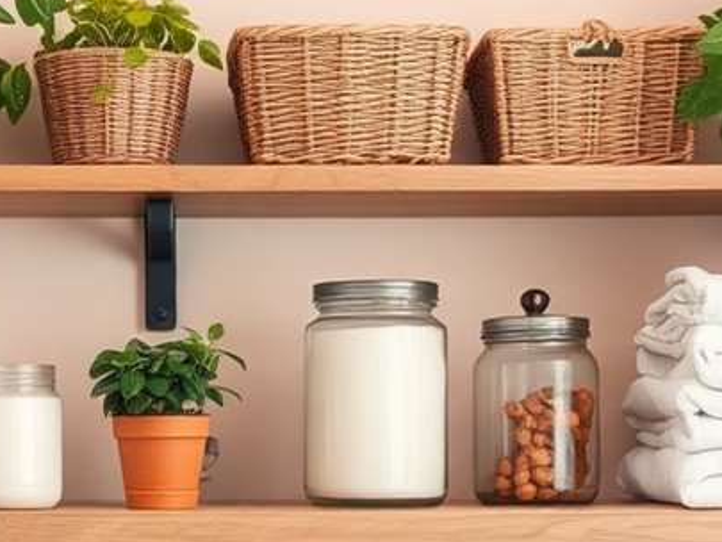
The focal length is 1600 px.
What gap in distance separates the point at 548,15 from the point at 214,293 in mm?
534

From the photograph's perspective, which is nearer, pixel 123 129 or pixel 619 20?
pixel 123 129

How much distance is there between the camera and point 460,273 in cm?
201

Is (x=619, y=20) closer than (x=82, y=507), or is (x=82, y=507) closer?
(x=82, y=507)

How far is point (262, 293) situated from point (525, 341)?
0.36 m

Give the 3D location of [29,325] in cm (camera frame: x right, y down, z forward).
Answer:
(-41, 7, 194)

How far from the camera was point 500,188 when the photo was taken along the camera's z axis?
5.78 ft

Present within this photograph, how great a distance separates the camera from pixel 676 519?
5.45 feet

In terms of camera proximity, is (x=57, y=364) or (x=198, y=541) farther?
(x=57, y=364)

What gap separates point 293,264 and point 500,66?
37 centimetres

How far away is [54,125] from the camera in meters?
1.76

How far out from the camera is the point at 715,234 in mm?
2056

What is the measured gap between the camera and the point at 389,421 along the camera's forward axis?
169 centimetres

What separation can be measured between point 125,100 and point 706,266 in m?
0.78

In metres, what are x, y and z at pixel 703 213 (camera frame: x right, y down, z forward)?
(0.41, -0.07, 2.03)

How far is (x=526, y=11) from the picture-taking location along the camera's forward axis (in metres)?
2.03

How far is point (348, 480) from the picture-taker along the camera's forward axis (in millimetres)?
1686

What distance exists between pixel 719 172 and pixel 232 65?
54 centimetres

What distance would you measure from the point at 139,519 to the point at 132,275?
43cm

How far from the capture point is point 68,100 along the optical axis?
5.68ft

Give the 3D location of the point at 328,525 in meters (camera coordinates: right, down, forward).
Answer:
(-0.03, 0.26, 1.63)
